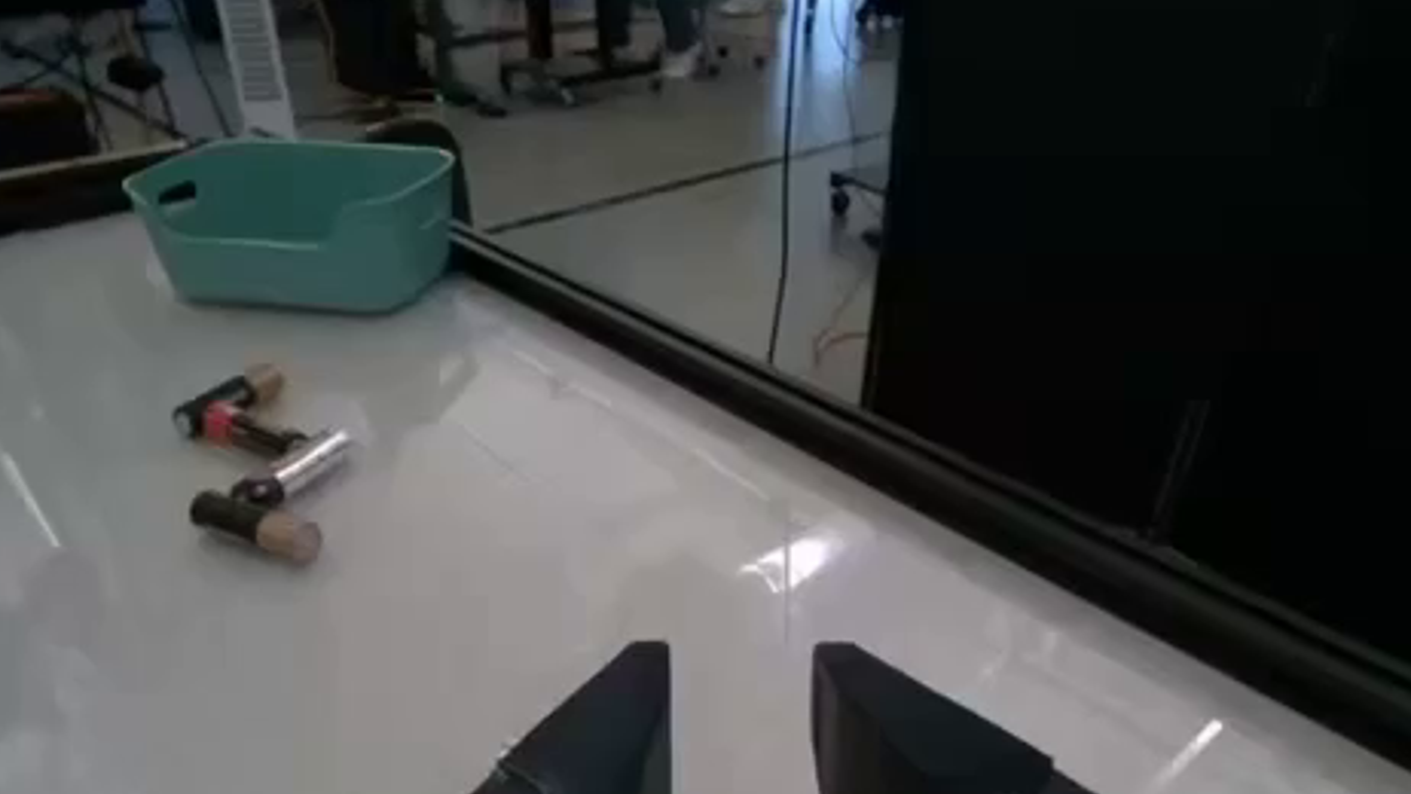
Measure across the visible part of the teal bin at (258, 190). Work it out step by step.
Actual size ≈ 14.9 cm
Edges: (143, 218), (448, 231)
Apparent size = √((448 − 143)² + (231 − 218)²) = 305 px
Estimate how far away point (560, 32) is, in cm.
480.4
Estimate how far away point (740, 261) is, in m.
2.93
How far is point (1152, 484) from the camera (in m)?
1.58
